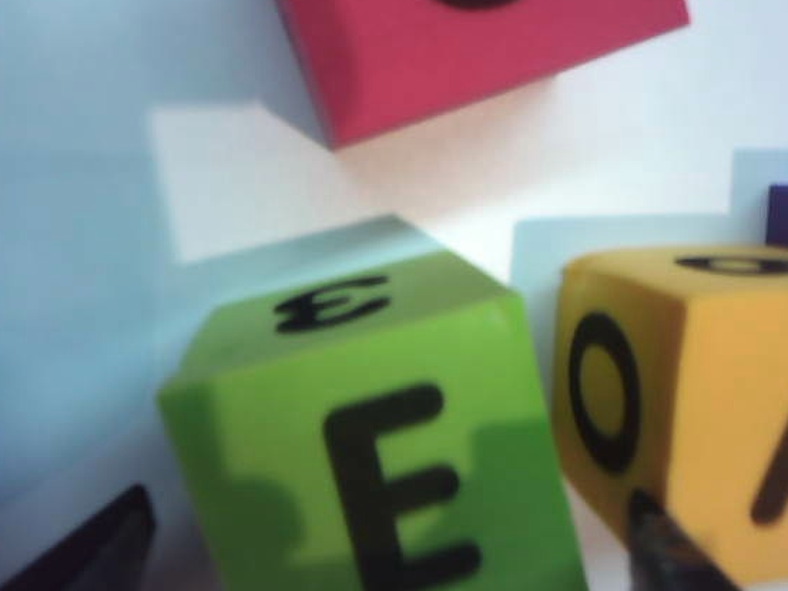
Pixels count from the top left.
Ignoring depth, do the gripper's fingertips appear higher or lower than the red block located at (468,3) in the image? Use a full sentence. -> The gripper's fingertips are lower in the image.
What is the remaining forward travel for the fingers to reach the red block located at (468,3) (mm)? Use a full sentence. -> The remaining forward travel before the fingers are even with the red block located at (468,3) is 22 mm.
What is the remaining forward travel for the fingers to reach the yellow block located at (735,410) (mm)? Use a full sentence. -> The remaining forward travel before the fingers are even with the yellow block located at (735,410) is 11 mm.
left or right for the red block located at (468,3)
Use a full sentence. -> The red block located at (468,3) is positioned to the gripper's right.
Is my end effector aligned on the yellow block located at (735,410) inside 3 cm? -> nope
